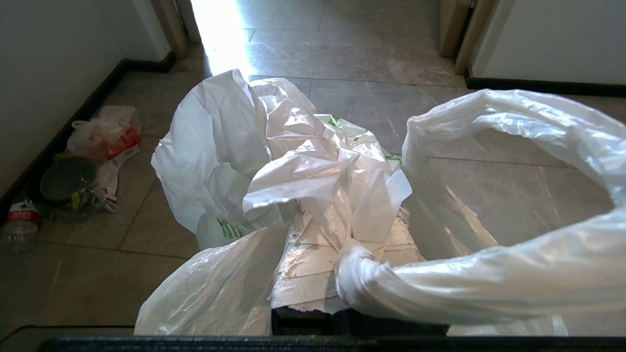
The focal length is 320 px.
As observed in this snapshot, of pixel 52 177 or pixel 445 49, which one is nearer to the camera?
pixel 52 177

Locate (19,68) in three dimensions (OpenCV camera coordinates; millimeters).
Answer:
(-830, -306, 886)

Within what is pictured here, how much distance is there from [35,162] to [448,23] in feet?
4.95

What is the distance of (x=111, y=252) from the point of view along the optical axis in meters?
0.81

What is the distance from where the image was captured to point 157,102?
1.17m

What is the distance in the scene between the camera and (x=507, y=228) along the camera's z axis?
821 mm

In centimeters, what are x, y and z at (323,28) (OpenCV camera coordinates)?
(4.3, -70.6, 149.3)

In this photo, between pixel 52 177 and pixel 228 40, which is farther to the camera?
pixel 228 40

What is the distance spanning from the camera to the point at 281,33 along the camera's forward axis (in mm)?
1469

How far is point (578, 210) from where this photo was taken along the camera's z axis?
33.36 inches

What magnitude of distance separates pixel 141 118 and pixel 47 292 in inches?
24.04

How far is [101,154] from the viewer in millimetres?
927

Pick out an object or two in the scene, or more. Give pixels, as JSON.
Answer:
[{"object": "trash bag", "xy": [303, 162]}]

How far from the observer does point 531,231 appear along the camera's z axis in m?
0.82

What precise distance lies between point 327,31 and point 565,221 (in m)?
1.19

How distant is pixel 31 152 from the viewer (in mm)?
937

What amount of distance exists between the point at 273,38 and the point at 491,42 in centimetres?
89.6
